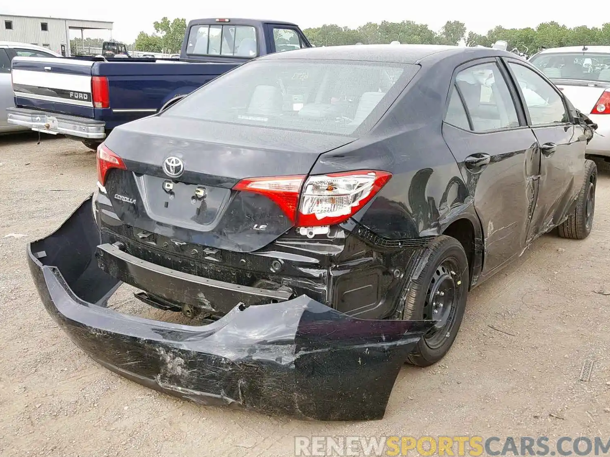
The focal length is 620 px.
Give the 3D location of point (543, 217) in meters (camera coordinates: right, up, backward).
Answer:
(1.71, 0.08, -4.43)

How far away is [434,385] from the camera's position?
3183mm

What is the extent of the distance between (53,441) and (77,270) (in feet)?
3.75

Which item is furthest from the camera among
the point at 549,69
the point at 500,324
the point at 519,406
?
the point at 549,69

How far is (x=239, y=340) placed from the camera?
245cm

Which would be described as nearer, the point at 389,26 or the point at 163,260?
the point at 163,260

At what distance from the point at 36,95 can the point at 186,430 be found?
6.34m

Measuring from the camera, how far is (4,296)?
13.5ft

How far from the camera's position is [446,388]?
316cm

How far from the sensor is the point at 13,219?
589 cm

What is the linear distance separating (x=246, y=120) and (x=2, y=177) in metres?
5.80

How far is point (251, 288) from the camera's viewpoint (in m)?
2.66

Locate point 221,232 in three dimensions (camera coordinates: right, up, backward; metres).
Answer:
(-0.36, -0.02, -2.70)

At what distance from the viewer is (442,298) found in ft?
10.9

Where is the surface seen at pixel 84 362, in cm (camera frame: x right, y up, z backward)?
(-119, -72, -332)

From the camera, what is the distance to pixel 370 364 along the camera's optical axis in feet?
8.42

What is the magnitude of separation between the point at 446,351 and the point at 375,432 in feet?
2.68

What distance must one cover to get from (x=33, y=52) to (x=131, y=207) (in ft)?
28.1

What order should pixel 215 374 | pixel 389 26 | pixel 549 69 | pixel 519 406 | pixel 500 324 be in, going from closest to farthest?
pixel 215 374, pixel 519 406, pixel 500 324, pixel 549 69, pixel 389 26

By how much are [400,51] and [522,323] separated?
1870 mm

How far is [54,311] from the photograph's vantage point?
9.64 ft

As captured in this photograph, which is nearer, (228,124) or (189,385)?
(189,385)
